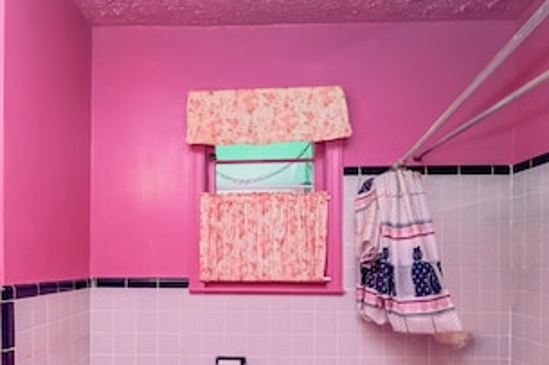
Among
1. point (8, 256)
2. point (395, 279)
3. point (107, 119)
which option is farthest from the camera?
point (107, 119)

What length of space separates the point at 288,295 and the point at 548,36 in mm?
1585

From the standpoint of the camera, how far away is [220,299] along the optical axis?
213 cm

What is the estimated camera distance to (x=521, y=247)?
84.6 inches

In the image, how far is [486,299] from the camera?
2.19 m

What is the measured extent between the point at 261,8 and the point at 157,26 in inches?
20.9

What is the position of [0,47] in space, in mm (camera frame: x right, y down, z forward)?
(-872, -418, 1420)

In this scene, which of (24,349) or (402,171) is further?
(402,171)

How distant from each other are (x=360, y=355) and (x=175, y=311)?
915 millimetres

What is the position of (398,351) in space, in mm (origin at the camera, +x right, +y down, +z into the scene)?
(581, 818, 2122)

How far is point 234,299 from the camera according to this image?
2129 millimetres

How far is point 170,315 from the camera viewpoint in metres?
2.10

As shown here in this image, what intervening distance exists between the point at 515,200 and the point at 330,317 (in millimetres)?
1026

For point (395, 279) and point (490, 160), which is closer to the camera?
point (395, 279)

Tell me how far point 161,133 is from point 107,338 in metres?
1.04

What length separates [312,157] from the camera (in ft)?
7.51

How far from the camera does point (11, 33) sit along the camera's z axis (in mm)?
1480

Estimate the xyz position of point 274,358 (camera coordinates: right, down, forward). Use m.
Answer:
(-0.01, 0.86, 2.09)

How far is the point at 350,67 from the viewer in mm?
2324

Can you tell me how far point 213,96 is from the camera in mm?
2219

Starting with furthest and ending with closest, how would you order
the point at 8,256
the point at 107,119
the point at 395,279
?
the point at 107,119
the point at 395,279
the point at 8,256

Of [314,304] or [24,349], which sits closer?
[24,349]

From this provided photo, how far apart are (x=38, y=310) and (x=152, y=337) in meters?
0.67
